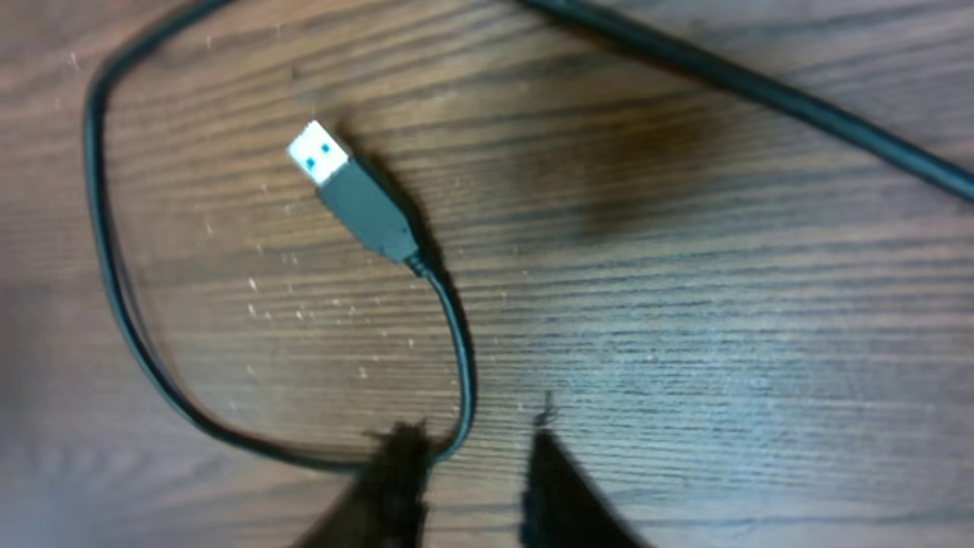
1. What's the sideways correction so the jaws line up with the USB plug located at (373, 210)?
Left 2.8 cm.
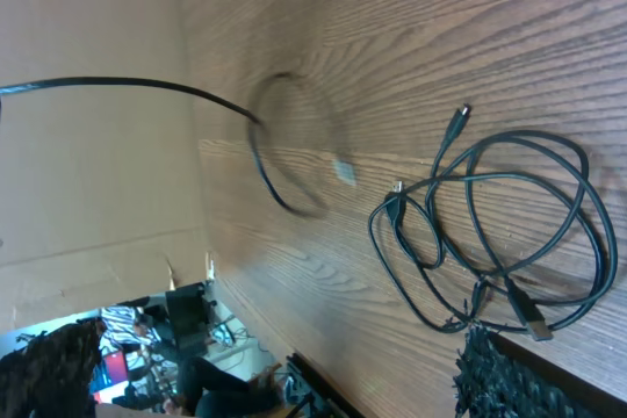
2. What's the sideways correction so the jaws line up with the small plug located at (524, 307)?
Right 17.4 cm.
